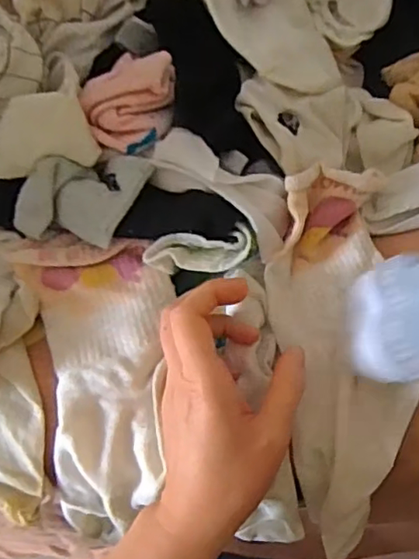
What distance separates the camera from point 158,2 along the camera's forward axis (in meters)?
0.408

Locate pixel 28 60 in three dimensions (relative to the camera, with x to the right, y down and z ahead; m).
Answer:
(-0.112, -0.133, 0.393)

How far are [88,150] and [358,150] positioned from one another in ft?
0.599

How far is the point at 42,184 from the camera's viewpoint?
37.4cm

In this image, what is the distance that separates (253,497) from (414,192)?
0.229 metres

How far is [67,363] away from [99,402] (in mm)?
32

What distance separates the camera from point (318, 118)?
0.386 metres

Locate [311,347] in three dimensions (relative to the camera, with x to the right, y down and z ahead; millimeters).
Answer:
(65, 44, 355)

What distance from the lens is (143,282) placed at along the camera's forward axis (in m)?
0.371

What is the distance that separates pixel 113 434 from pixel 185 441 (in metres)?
0.072

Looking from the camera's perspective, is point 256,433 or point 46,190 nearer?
point 256,433

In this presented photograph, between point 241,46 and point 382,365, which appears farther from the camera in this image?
point 241,46

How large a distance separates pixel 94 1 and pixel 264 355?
273 mm

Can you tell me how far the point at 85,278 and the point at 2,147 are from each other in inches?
3.60

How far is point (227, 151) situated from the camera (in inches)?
15.20

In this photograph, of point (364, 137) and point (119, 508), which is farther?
point (364, 137)

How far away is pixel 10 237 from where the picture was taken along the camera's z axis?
0.395m

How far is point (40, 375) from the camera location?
14.79 inches

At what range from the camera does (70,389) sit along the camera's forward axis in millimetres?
359

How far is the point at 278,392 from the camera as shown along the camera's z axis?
12.29 inches

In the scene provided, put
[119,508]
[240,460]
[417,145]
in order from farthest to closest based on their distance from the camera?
[417,145]
[119,508]
[240,460]

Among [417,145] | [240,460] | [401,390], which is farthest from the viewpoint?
[417,145]

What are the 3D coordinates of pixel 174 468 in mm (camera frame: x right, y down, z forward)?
(-20, 108, 310)
